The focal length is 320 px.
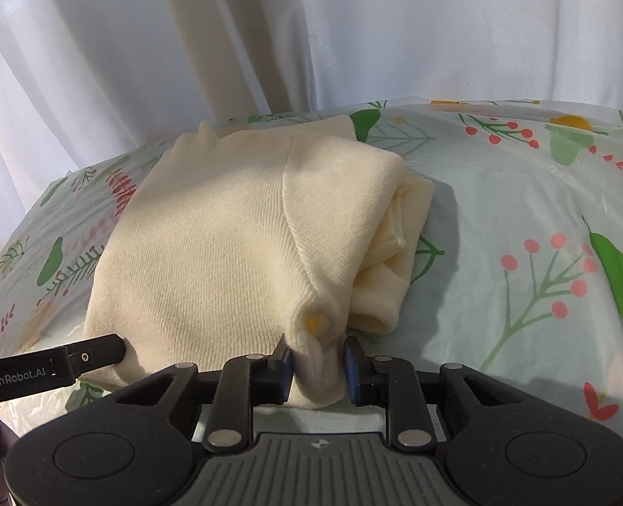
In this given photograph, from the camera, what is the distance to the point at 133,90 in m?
0.392

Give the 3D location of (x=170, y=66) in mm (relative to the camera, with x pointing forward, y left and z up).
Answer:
(361, 195, 261)

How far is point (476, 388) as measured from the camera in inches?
2.87

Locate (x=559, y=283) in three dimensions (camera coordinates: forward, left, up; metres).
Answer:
(0.162, -0.160, -0.018)

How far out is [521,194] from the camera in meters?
0.214

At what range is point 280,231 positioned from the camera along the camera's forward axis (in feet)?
0.566

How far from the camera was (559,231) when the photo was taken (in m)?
0.185

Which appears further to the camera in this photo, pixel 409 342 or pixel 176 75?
pixel 176 75

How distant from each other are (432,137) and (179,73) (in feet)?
1.120

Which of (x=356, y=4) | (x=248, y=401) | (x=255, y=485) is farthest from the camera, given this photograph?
(x=356, y=4)

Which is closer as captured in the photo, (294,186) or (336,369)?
(336,369)

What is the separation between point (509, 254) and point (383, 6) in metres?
0.316

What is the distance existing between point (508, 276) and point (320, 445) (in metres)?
0.176

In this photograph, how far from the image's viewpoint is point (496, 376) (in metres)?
0.141

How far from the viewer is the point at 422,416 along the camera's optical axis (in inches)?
2.45

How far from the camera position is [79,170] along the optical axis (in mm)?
495

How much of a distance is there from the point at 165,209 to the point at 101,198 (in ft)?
0.841

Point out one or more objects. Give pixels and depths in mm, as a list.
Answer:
- white curtain [358, 42]: 338 mm
